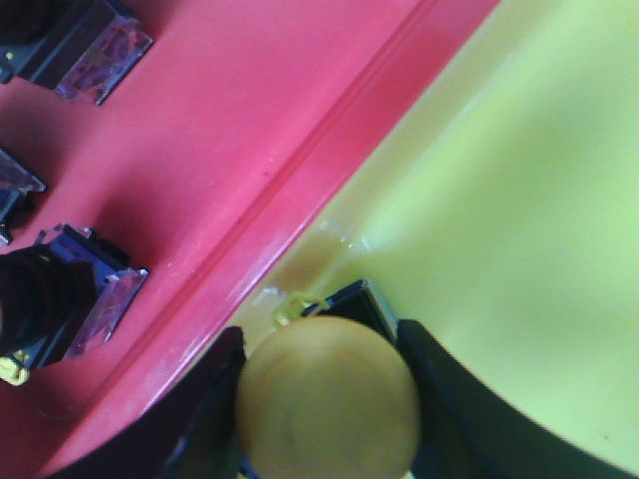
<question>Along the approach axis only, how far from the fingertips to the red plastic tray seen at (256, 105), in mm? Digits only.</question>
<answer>77</answer>
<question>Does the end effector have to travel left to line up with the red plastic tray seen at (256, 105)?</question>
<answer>Yes</answer>
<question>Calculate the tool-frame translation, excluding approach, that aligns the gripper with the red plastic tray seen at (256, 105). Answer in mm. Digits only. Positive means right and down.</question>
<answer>[-25, -51]</answer>
